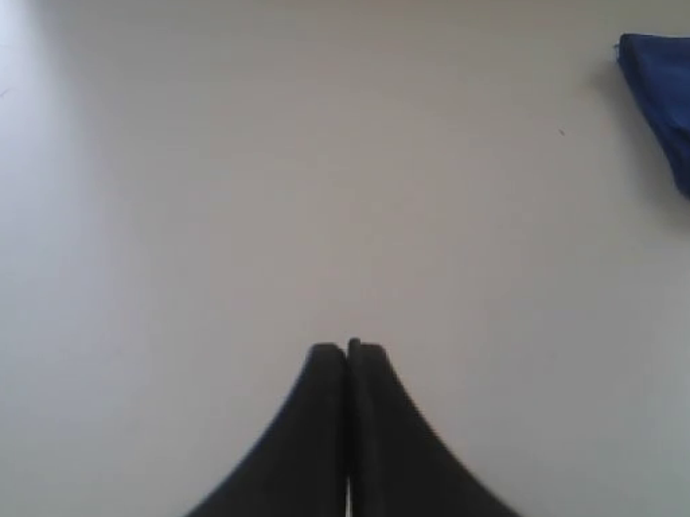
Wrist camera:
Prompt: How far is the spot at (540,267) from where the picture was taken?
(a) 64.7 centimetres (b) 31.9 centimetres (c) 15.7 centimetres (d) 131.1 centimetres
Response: (b)

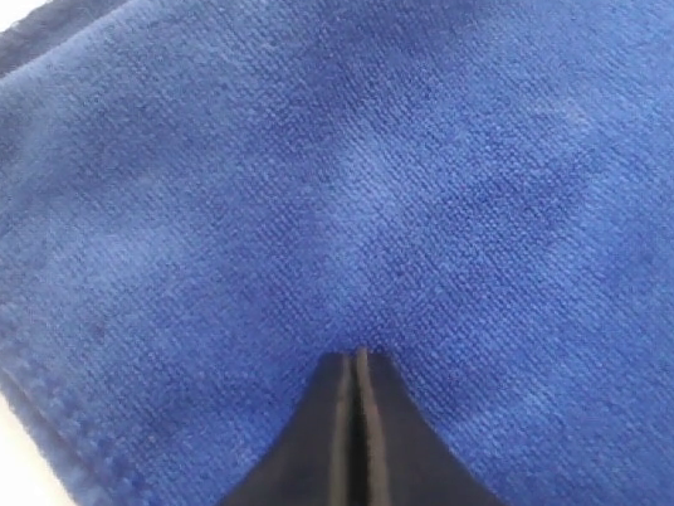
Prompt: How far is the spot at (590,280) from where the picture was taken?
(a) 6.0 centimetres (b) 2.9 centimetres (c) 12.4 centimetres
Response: (c)

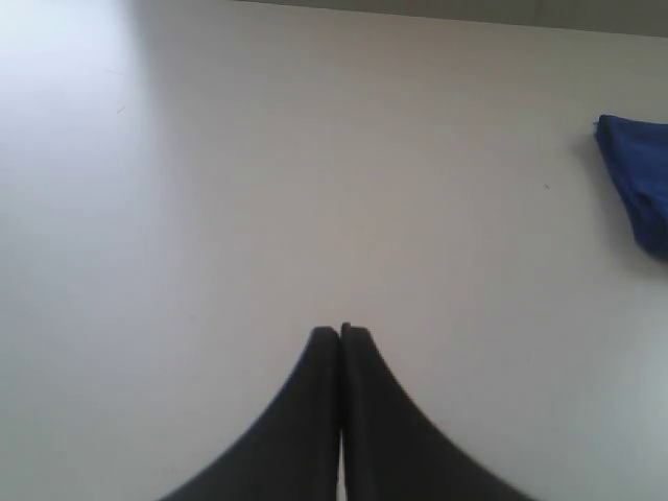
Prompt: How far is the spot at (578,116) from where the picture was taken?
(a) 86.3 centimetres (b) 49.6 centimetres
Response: (b)

